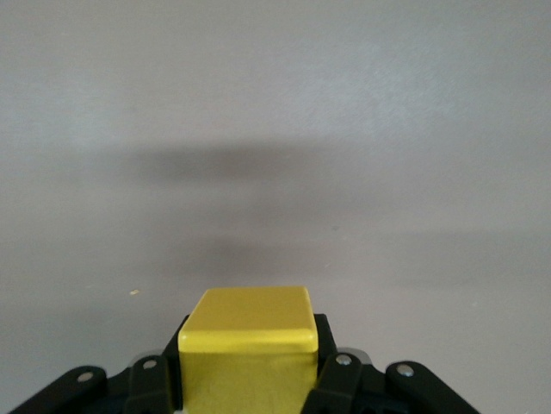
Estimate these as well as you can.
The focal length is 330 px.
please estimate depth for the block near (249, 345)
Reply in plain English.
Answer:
Its depth is about 0.118 m.
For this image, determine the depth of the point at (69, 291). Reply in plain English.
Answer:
0.331 m or so.
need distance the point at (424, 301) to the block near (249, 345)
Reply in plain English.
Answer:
About 0.234 m.
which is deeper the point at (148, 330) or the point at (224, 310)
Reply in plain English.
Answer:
The point at (148, 330) lies farther out.
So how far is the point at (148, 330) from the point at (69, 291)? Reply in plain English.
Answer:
I get 0.088 m.
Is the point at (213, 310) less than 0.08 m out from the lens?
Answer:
no
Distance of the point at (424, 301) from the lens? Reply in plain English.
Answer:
Depth: 0.300 m.
